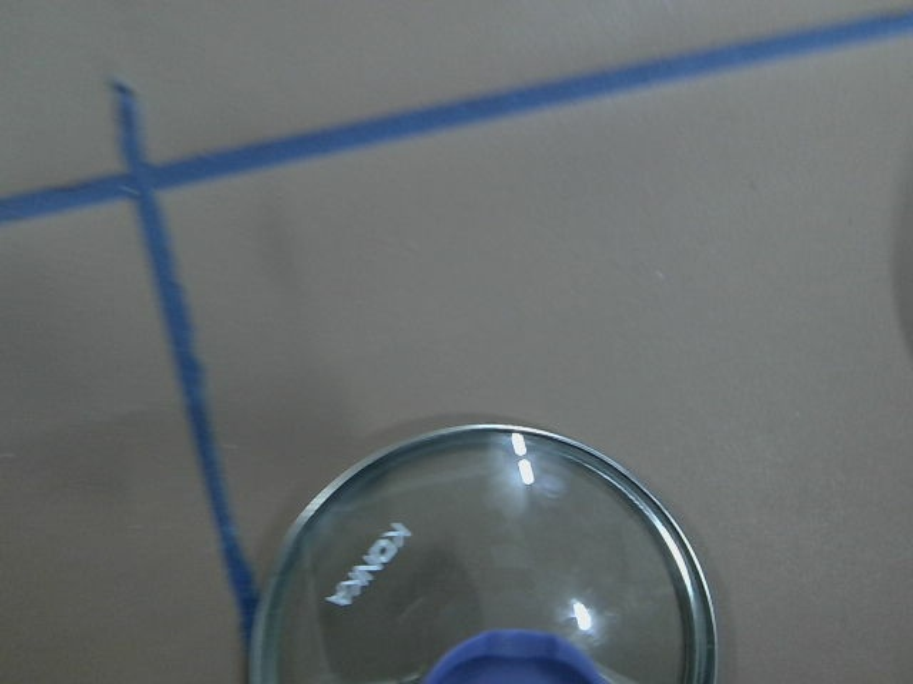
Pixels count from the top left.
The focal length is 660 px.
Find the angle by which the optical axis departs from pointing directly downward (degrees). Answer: 5 degrees
